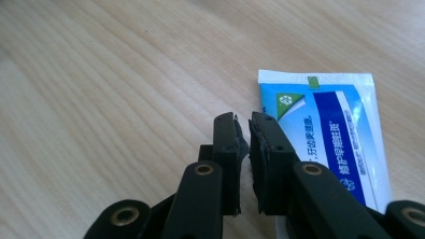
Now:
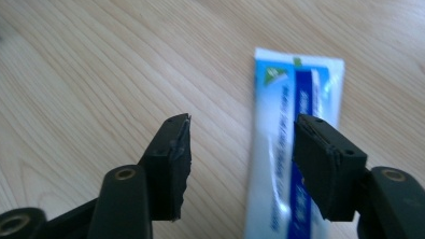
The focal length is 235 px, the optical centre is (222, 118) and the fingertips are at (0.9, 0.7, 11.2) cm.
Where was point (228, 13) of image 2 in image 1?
[250, 25]
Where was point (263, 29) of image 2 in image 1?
[294, 43]
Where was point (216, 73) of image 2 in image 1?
[238, 99]
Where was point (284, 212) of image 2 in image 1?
out of view
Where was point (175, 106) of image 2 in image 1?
[187, 141]
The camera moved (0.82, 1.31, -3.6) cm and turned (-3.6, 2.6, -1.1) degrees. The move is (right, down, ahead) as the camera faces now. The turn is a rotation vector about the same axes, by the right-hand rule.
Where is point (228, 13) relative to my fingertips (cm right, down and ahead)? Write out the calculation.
In image 1: (250, 25)
Lens distortion: small
Corrected for the turn = (250, 25) rotated by (3.6, -2.6, 1.1) degrees = (242, 8)
Disparity in x = 242 - 228 = 14 px
Pixels from centre = 242 - 222 = 20 px
Depth = (focal length · move right - pixels from centre · move ahead) / disparity = (235 · 0.82 - 20 · (-3.6)) / 14 = (192.7 - (-72)) / 14 = 264.7 / 14 = 18.9 cm
Right of the camera = (x - centre x) · depth / focal length = (228 - 222) · 18.9 / 235 = 0.5 cm
Down from the camera = (y - centre y) · depth / focal length = (13 - 118) · 18.9 / 235 = -8.4 cm
Offset = (right, down, depth) - fingertips = (0.5, -8.4, 18.9) - (0.9, 0.7, 11.2) = (-0.4, -9.1, 7.7) cm
Between the fingers? no
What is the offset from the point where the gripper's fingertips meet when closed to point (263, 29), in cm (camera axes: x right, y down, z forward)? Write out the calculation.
In image 1: (294, 43)
Lens distortion: small
Corrected for the turn = (294, 43) rotated by (3.6, -2.6, 1.1) degrees = (286, 29)
Disparity in x = 286 - 263 = 23 px
Pixels from centre = 286 - 222 = 64 px
Depth = (focal length · move right - pixels from centre · move ahead) / disparity = (235 · 0.82 - 64 · (-3.6)) / 23 = (192.7 - (-230.4)) / 23 = 423.1 / 23 = 18.4 cm
Right of the camera = (x - centre x) · depth / focal length = (263 - 222) · 18.4 / 235 = 3.2 cm
Down from the camera = (y - centre y) · depth / focal length = (29 - 118) · 18.4 / 235 = -7.0 cm
Offset = (right, down, depth) - fingertips = (3.2, -7.0, 18.4) - (0.9, 0.7, 11.2) = (2.3, -7.7, 7.2) cm
Between the fingers? no
